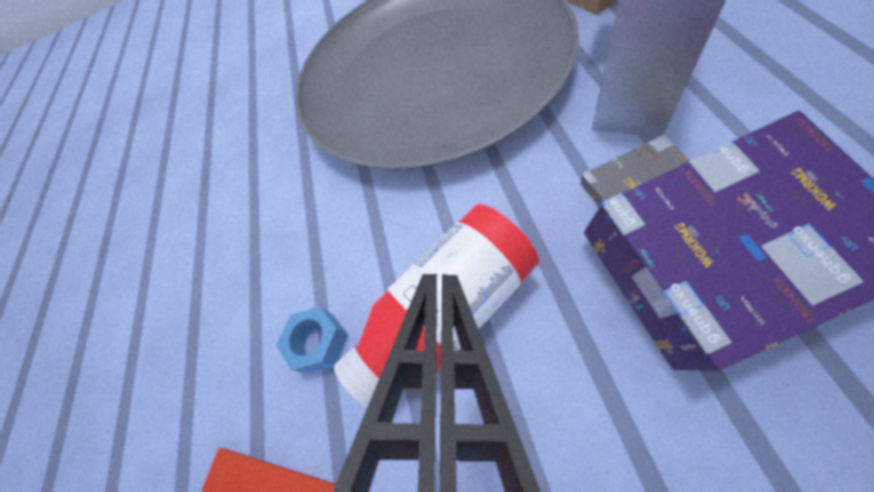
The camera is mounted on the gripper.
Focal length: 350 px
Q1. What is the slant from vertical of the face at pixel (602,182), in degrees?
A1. around 90 degrees

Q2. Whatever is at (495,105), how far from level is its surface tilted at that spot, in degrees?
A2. around 0 degrees

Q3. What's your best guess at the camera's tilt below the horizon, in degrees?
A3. around 60 degrees

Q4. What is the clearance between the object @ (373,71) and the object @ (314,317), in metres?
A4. around 0.098 m

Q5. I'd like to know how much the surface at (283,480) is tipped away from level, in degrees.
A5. around 0 degrees

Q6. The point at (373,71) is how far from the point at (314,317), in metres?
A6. around 0.223 m

